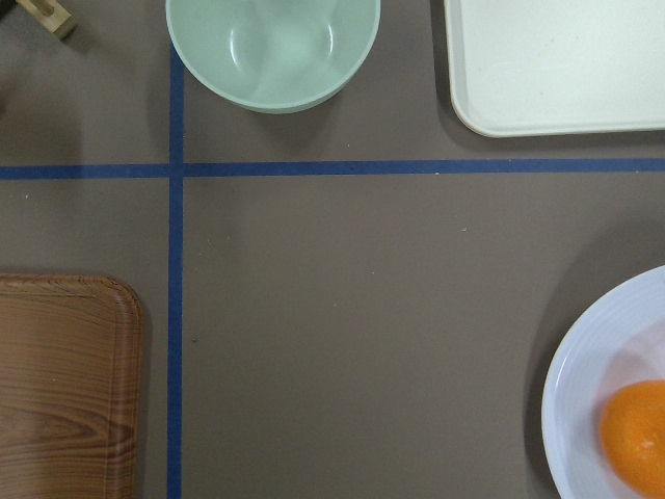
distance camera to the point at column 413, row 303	35 cm.
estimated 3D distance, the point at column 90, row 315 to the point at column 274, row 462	17 cm.
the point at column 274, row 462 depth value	34 cm.
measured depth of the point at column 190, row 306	35 cm.
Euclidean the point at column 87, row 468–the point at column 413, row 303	25 cm.
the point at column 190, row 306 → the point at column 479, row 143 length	24 cm.
